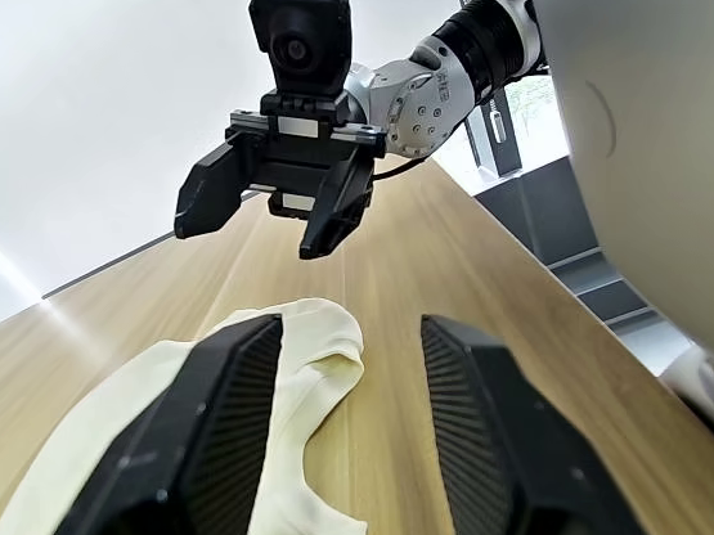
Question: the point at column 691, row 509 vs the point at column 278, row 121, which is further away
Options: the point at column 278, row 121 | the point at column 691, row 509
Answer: the point at column 278, row 121

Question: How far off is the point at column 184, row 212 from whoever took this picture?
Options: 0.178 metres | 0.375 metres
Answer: 0.178 metres

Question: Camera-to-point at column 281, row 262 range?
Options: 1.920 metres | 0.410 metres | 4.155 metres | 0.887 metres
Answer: 0.410 metres

